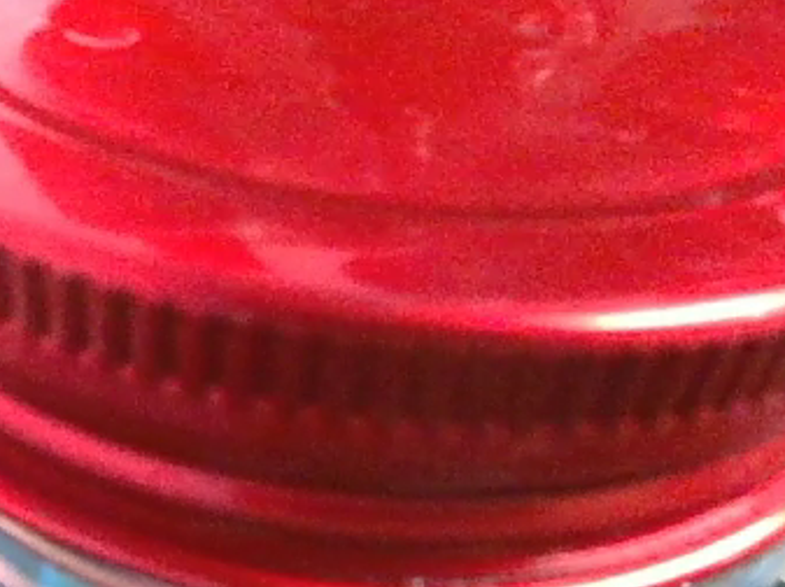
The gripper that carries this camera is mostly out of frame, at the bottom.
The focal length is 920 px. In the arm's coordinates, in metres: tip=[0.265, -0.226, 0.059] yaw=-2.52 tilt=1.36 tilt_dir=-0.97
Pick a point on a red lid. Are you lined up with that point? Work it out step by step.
Red lid: pixel (355, 208)
Spot straight below the gripper: (299, 559)
Error right in the picture ≈ -0.003 m
Error up in the picture ≈ -0.019 m (measured parallel to the ground, though from here the point appears above the landing spot)
Picture right, in the arm's axes = (cos(yaw), sin(yaw)) = (cos(-2.52), sin(-2.52)) = (-0.813, -0.582)
Picture up, in the arm's axes = (-sin(yaw), cos(yaw)) = (0.582, -0.813)
Move = error right * picture right + error up * picture up = -0.003 * (-0.813, -0.582) + (-0.019) * (0.582, -0.813) = (-0.009, 0.017) m
Goal = tip + move = (0.265, -0.226) + (-0.009, 0.017) = (0.256, -0.209) m
Length of the move = sqrt((-0.009)^2 + 0.017^2) = 0.019 m
Lined up (within 0.02 m)? 0.019 < 0.02, so yes
